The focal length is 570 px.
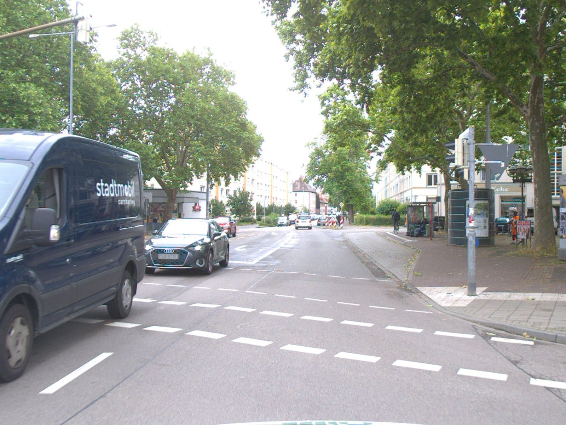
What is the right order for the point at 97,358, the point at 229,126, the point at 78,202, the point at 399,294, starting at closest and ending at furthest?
the point at 97,358 → the point at 78,202 → the point at 399,294 → the point at 229,126

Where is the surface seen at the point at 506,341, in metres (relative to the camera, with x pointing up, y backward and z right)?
(-1.67, -7.67, 3.03)

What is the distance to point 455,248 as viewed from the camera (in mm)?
28183

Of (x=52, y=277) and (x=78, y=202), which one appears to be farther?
(x=78, y=202)

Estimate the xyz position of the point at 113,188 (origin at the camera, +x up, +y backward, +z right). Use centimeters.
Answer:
(30, -775, -228)

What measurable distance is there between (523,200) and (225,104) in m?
33.4

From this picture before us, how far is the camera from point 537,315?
9.23 m

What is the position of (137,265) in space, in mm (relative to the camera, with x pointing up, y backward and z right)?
(-770, -8855, -2236)

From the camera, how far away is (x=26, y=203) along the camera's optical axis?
18.6 ft

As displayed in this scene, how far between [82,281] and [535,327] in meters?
6.29

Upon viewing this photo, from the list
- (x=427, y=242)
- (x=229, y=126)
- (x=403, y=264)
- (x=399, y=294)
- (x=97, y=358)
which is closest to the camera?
(x=97, y=358)

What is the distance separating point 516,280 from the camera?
14.5m

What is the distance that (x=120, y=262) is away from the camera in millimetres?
8017

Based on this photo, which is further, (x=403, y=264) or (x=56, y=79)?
(x=56, y=79)

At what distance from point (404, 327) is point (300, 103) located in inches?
768

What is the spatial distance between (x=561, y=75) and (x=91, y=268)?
1933 centimetres

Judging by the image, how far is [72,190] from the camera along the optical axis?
6670mm

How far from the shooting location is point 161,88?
51964 millimetres

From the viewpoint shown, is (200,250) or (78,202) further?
(200,250)

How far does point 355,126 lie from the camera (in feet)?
119

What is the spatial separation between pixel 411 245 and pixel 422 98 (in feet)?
26.8

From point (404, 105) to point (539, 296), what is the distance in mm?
18437

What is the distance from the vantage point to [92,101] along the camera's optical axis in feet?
124
